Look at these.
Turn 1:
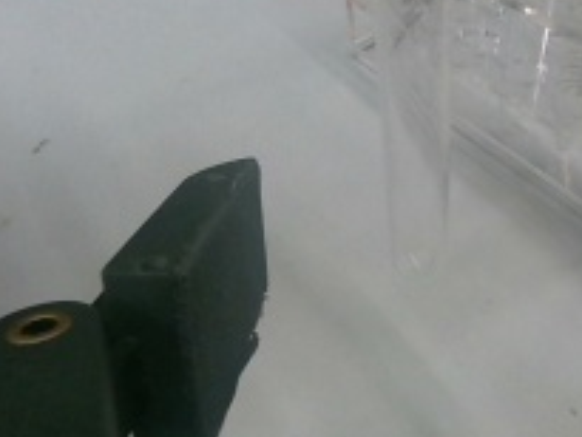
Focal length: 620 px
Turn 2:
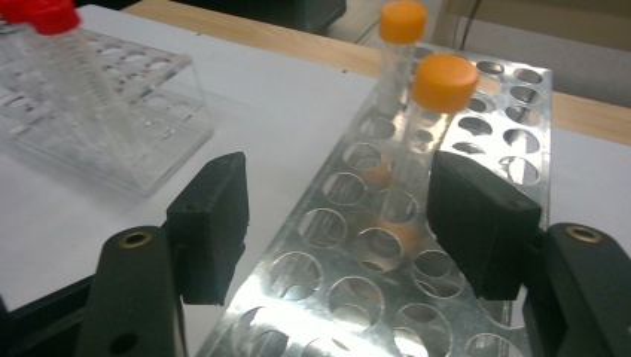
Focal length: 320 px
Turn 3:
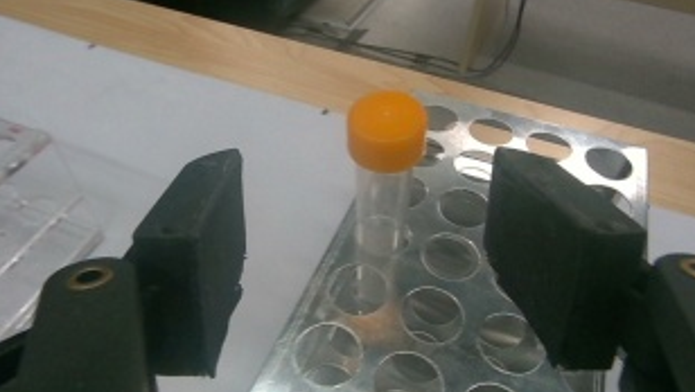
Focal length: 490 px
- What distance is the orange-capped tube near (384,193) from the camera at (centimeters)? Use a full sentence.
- The distance from the camera to the orange-capped tube near (384,193) is 13.8 cm.
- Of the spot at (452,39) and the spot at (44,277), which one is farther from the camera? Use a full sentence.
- Of the spot at (44,277) and the spot at (452,39), the more distant from the viewpoint is the spot at (452,39).
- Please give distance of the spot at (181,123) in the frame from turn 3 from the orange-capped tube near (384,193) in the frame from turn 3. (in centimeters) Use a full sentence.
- distance from the spot at (181,123) in the frame from turn 3 to the orange-capped tube near (384,193) in the frame from turn 3 is roughly 22.0 cm
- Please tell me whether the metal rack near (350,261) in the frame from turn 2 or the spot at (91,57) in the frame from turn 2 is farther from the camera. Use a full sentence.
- As for the metal rack near (350,261) in the frame from turn 2 and the spot at (91,57) in the frame from turn 2, the farther away is the spot at (91,57) in the frame from turn 2.
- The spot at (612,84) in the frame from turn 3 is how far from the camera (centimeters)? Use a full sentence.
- The z-distance from the camera to the spot at (612,84) in the frame from turn 3 is 160.4 cm.
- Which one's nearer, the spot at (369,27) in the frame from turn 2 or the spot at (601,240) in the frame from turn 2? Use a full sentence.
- In the comparison between the spot at (369,27) in the frame from turn 2 and the spot at (601,240) in the frame from turn 2, the closer to the camera is the spot at (601,240) in the frame from turn 2.
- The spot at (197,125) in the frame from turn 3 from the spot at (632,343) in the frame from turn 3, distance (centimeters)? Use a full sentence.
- Measured point to point, the spot at (197,125) in the frame from turn 3 and the spot at (632,343) in the frame from turn 3 are 28.8 cm apart.
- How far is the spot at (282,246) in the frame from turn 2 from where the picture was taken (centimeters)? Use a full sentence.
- Seen from the camera, the spot at (282,246) in the frame from turn 2 lies at a depth of 12.8 cm.
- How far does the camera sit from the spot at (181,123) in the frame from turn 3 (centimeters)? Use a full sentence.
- The spot at (181,123) in the frame from turn 3 is at a depth of 31.7 cm.
